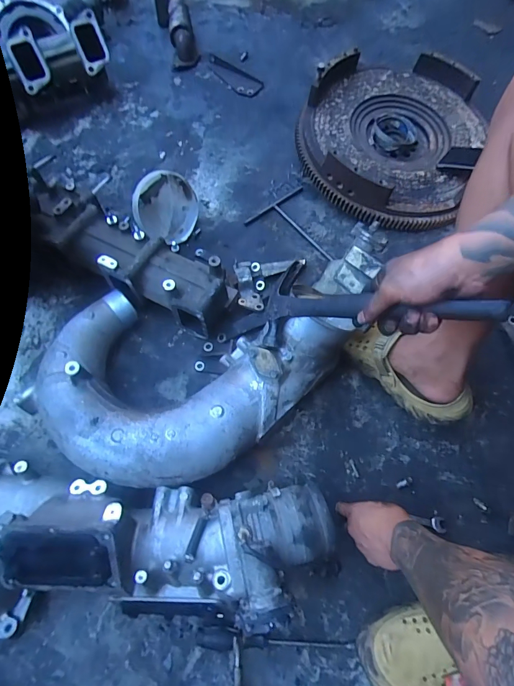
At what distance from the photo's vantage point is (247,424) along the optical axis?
0.561 meters

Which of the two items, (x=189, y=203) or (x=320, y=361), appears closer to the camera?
(x=320, y=361)

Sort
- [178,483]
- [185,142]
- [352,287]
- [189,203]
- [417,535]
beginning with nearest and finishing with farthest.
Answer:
[417,535]
[178,483]
[352,287]
[189,203]
[185,142]

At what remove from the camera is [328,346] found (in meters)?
0.554

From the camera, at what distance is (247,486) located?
642 millimetres

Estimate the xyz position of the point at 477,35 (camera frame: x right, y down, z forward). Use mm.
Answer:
(672, -936, 1094)

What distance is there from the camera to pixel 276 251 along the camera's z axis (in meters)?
0.823

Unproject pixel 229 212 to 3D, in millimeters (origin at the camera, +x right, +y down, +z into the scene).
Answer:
(-64, -311, 856)

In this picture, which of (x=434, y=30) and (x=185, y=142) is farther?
(x=434, y=30)

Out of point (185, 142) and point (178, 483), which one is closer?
point (178, 483)

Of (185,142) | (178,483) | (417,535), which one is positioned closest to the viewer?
(417,535)

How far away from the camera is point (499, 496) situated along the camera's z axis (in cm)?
63.1

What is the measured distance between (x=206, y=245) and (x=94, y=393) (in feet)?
1.370

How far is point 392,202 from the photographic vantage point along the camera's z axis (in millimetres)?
788

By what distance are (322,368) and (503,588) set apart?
35.0 cm

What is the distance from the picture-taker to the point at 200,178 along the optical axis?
0.881 m

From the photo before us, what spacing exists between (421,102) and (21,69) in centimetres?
93.1

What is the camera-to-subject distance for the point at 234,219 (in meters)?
0.849

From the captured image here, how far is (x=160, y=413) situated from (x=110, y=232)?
38.1 centimetres

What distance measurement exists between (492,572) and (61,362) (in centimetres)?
61.5

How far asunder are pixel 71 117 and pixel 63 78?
0.277ft

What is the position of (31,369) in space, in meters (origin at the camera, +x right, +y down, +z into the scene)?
(-0.442, 0.052, 0.706)

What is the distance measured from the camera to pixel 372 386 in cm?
70.4
